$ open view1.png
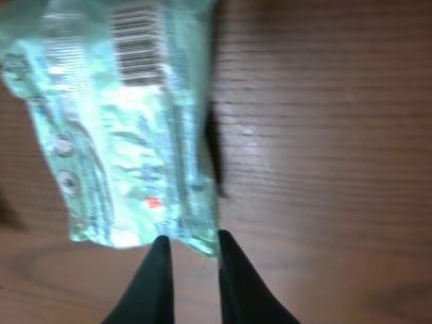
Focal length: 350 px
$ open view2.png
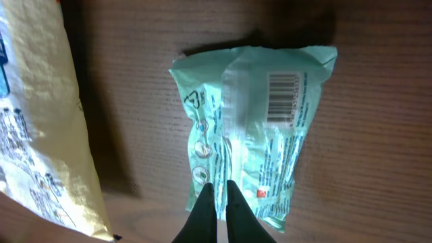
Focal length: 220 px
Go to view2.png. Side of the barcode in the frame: right.
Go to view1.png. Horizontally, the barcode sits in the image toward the left.
